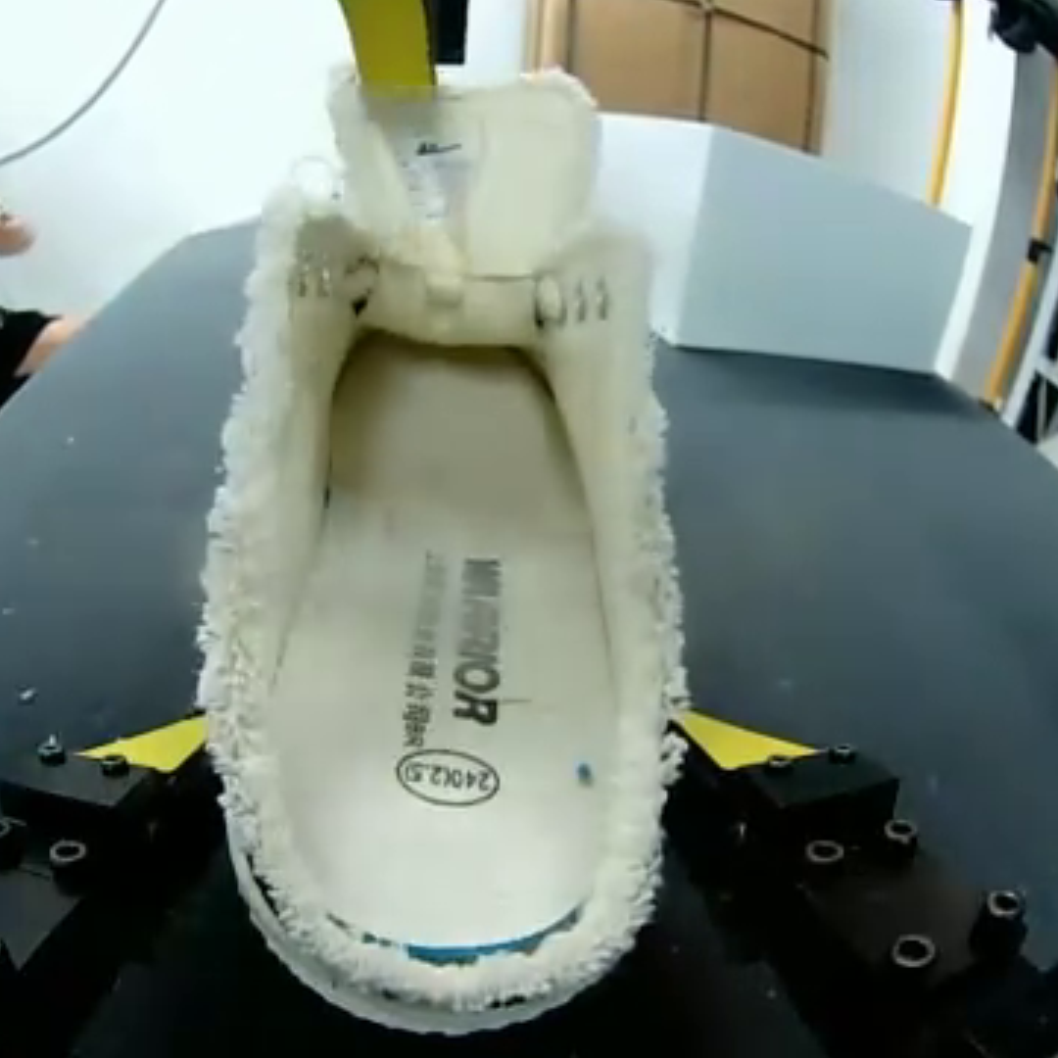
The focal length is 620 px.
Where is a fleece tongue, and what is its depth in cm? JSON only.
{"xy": [465, 177], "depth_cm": 15.8}
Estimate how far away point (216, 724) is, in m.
0.080
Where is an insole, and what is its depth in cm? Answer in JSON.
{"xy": [439, 721], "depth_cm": 10.2}
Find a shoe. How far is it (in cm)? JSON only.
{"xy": [445, 648], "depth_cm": 11.4}
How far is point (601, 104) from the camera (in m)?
1.179
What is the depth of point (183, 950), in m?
0.085
